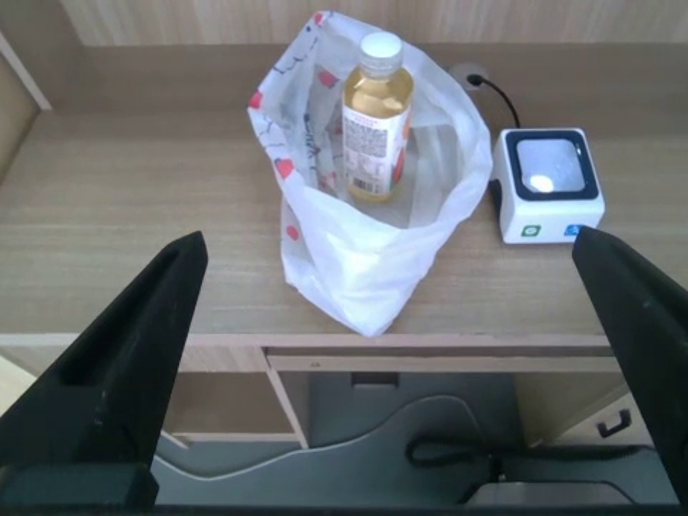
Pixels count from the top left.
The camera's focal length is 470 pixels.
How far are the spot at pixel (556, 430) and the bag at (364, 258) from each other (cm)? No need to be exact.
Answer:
73 cm
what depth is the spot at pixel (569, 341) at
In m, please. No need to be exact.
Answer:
0.46 m
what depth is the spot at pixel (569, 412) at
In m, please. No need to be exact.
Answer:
0.85 m
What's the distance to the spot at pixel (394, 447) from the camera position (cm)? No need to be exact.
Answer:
107 cm
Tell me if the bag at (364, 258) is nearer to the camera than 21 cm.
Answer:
No
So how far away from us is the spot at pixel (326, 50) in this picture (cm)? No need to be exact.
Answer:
56 cm
